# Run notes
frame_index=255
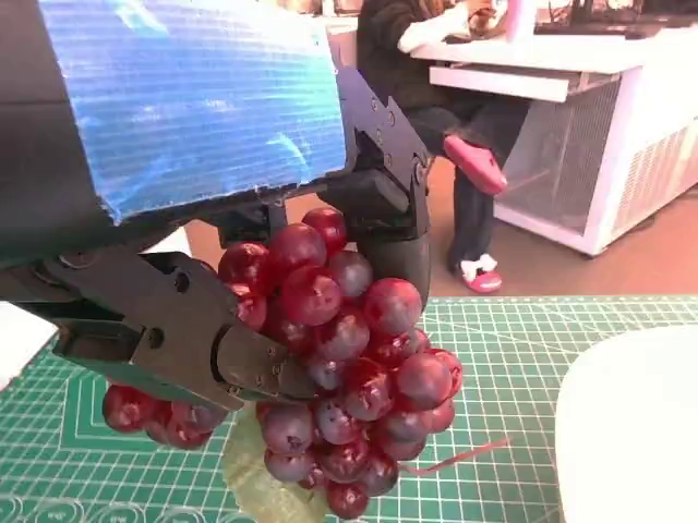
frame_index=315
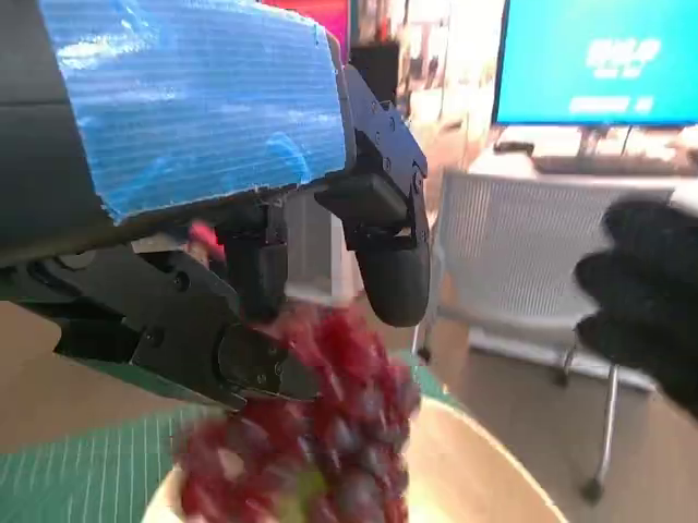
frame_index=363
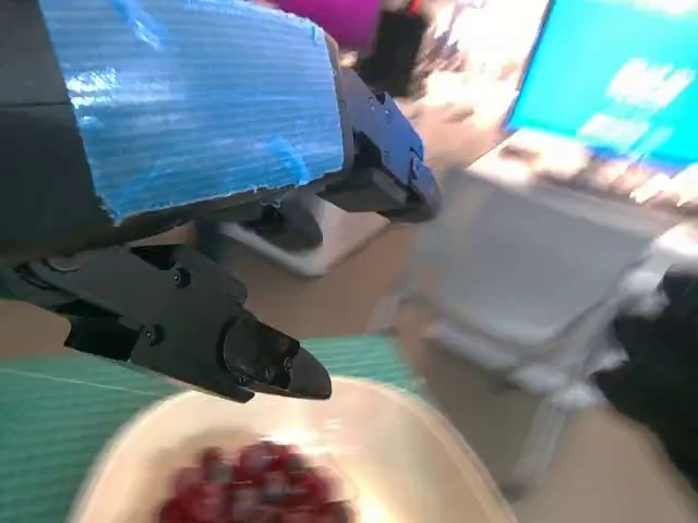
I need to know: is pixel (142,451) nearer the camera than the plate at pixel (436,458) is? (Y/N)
Y

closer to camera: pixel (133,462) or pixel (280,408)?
pixel (133,462)

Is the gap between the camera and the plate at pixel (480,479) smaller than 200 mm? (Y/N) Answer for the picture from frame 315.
N

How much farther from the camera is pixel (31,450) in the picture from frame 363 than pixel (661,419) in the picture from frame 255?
67 mm

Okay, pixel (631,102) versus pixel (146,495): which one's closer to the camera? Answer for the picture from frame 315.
pixel (146,495)

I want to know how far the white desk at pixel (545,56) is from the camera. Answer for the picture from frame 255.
1227 mm

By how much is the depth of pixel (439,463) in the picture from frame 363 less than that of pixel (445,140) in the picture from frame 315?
2216 mm

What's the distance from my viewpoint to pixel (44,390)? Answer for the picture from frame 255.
286 mm

